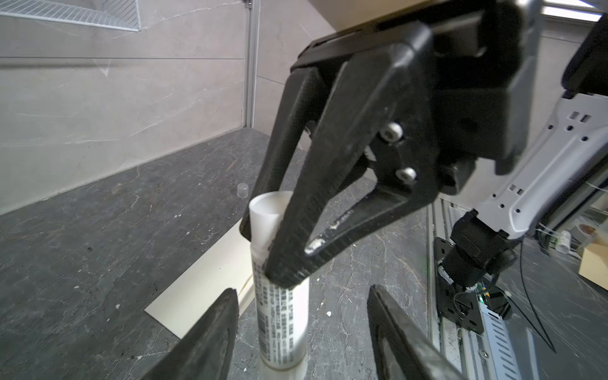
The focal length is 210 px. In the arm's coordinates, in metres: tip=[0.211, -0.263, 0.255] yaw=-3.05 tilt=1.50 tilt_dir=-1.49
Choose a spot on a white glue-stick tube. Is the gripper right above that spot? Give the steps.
White glue-stick tube: at (282, 316)
Where the gripper would land: (301, 302)
Offset right in the image ≈ -0.008 m
Offset up in the image ≈ -0.006 m
Image right, in the arm's axes = (cos(yaw), sin(yaw)) = (cos(-3.05), sin(-3.05)) = (-0.996, -0.091)
Image up, in the arm's axes = (-sin(yaw), cos(yaw)) = (0.091, -0.996)
Move = offset right * image right + offset up * image up = -0.008 * (-0.996, -0.091) + (-0.006) * (0.091, -0.996) = (0.007, 0.007) m
New position = tip + move = (0.211, -0.263) + (0.007, 0.007) = (0.218, -0.256) m
Length of the move = sqrt(0.007^2 + 0.007^2) = 0.010 m
Lined up (within 0.02 m)? 0.010 < 0.02, so yes
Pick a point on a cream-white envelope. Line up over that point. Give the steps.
Cream-white envelope: at (203, 289)
Where the gripper would land: (301, 302)
Offset right in the image ≈ -0.119 m
Offset up in the image ≈ 0.149 m
Image right, in the arm's axes = (cos(yaw), sin(yaw)) = (cos(-3.05), sin(-3.05)) = (-0.996, -0.091)
Image up, in the arm's axes = (-sin(yaw), cos(yaw)) = (0.091, -0.996)
Move = offset right * image right + offset up * image up = -0.119 * (-0.996, -0.091) + 0.149 * (0.091, -0.996) = (0.132, -0.138) m
New position = tip + move = (0.211, -0.263) + (0.132, -0.138) = (0.343, -0.401) m
Length of the move = sqrt(0.132^2 + (-0.138)^2) = 0.191 m
Lined up to begin with (within 0.02 m)? 0.191 >= 0.02, so no
